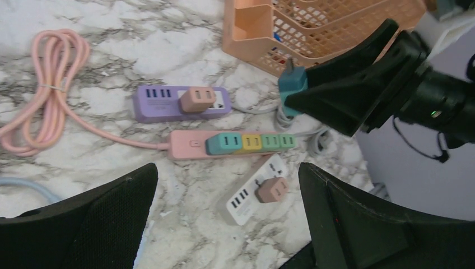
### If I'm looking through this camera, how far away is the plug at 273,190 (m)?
0.390 m

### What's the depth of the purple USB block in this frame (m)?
0.358 m

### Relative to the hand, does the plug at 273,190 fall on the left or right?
right

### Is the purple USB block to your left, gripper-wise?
yes

